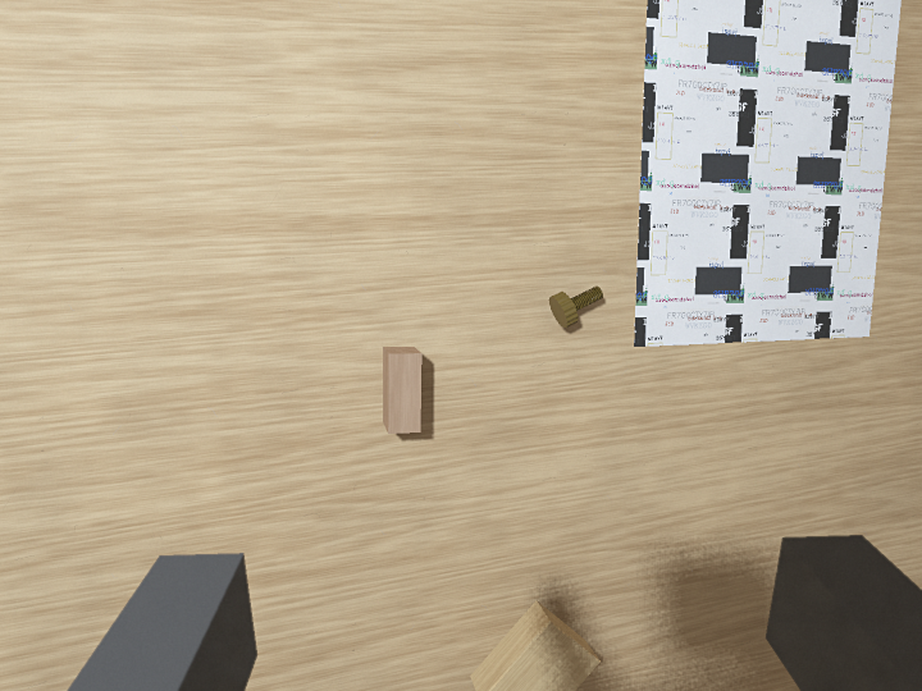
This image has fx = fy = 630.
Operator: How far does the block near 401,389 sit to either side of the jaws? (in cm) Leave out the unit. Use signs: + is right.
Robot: -3.6
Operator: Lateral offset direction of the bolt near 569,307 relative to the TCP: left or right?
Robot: right
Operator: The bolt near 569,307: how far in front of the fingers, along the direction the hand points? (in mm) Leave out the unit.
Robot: 323
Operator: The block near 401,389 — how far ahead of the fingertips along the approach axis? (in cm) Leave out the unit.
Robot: 28.7
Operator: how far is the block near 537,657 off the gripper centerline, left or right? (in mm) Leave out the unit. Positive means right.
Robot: +55
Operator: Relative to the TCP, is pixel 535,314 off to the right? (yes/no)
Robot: yes
